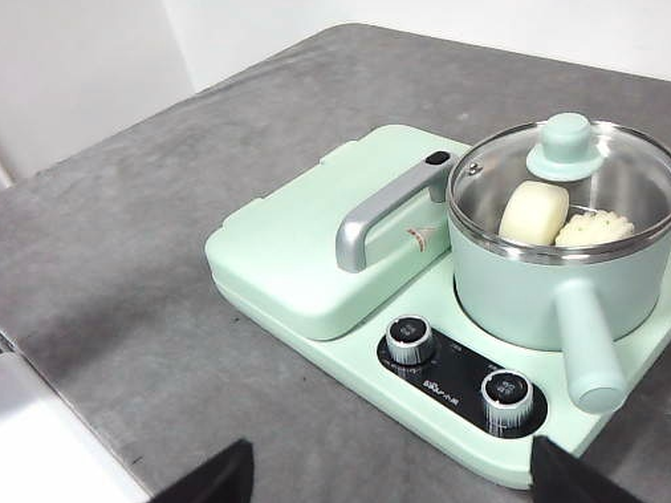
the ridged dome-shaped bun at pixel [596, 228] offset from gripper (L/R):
14.1 centimeters right
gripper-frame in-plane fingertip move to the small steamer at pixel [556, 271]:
10.3 centimeters right and 3.7 centimeters down
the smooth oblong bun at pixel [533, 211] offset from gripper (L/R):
10.4 centimeters right
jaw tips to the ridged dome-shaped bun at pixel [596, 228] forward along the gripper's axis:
29.7 centimeters
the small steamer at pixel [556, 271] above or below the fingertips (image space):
above
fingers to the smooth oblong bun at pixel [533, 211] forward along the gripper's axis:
32.2 centimeters
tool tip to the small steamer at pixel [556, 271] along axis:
24.8 centimeters
